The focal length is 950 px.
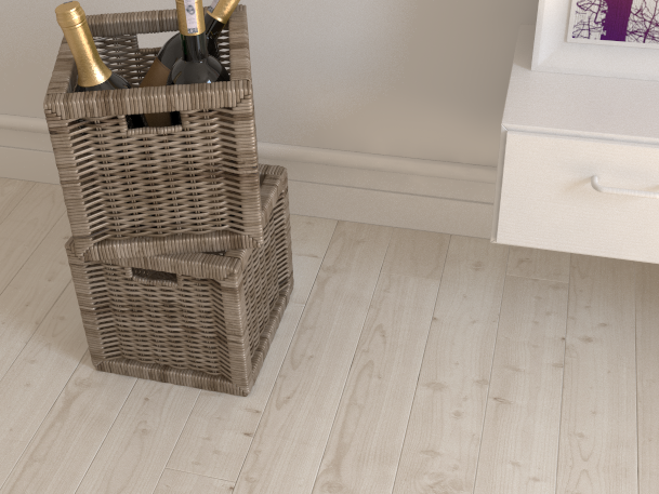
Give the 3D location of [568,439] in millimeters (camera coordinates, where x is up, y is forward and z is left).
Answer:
(-287, 1463, -357)

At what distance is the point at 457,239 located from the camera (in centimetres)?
185

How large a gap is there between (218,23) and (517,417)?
0.75 m

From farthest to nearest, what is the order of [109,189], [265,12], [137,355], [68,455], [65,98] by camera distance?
[265,12] → [137,355] → [68,455] → [109,189] → [65,98]

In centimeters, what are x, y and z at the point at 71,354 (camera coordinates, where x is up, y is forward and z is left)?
(-18, 162, 44)

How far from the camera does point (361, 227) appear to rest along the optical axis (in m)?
1.89

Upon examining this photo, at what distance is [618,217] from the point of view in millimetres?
1369

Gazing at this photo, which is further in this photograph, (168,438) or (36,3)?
(36,3)

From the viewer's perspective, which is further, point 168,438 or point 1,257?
point 1,257

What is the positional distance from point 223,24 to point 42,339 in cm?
65

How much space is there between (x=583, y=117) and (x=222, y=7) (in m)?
0.54

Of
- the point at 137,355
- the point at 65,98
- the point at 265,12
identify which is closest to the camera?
the point at 65,98

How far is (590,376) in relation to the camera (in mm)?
1562

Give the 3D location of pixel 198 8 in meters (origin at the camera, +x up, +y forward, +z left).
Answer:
(0.31, 1.23, 0.17)

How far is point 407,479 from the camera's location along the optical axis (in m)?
1.41

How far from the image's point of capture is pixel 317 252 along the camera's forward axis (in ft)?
5.99

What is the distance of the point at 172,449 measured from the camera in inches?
57.5

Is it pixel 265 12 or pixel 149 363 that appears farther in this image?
pixel 265 12

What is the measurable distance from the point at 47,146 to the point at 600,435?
1.23 m

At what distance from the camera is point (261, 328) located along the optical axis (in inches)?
62.8

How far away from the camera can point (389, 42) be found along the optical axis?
1.66 m

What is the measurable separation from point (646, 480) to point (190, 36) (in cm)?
90

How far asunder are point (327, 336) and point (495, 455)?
1.17 feet
